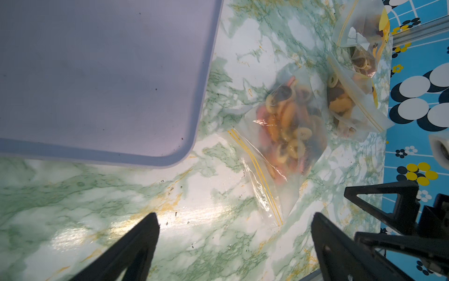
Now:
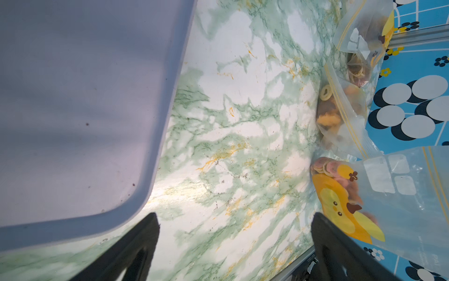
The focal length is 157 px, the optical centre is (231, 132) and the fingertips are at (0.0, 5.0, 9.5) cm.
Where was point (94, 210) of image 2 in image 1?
[157, 153]
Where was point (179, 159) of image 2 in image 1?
[212, 125]
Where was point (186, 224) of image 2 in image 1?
[220, 184]
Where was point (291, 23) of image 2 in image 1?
[292, 26]
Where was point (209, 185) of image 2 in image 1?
[236, 153]
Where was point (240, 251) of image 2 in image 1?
[269, 229]
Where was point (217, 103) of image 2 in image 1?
[239, 84]
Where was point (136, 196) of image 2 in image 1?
[184, 147]
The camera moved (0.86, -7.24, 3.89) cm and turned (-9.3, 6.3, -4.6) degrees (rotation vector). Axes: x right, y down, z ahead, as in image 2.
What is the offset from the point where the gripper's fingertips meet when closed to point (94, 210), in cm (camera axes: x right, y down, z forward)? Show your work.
Same point in image 1: (157, 153)
Lens distortion: small
With the camera's turn undone = (157, 153) rotated by (9.3, -6.3, 4.6) degrees = (135, 121)
Parallax in y = 121 − 210 = -89 px
Pixels from centre = 121 − 132 = -11 px
Depth = (focal length × move down − pixels from centre × move ahead) ÷ parallax = (157 × (-7.24) − (-11) × 3.89) ÷ (-89) = (-1136.68 − (-42.79)) ÷ (-89) = -1093.89 ÷ (-89) = 12.3 cm
Right of the camera ≈ -10.8 cm
Down from the camera ≈ 5.8 cm
From the fingertips = (right, down, depth) − fingertips = (-10.8, 5.8, 12.3) − (0.0, 5.0, 9.5) = (-10.8, 0.8, 2.8) cm
Between the fingers? no
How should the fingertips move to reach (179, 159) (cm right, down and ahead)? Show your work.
Same point in image 1: (212, 125)
Lens distortion: small
With the camera's turn undone = (212, 125) rotated by (9.3, -6.3, 4.6) degrees = (195, 96)
Parallax in y = 96 − 159 = -63 px
Pixels from centre = 96 − 132 = -36 px
Depth = (focal length × move down − pixels from centre × move ahead) ÷ parallax = (157 × (-7.24) − (-36) × 3.89) ÷ (-63) = (-1136.68 − (-140.04)) ÷ (-63) = -996.64 ÷ (-63) = 15.8 cm
Right of the camera ≈ -5.3 cm
Down from the camera ≈ 2.5 cm
From the fingertips = (right, down, depth) − fingertips = (-5.3, 2.5, 15.8) − (0.0, 5.0, 9.5) = (-5.3, -2.5, 6.3) cm
Between the fingers? no
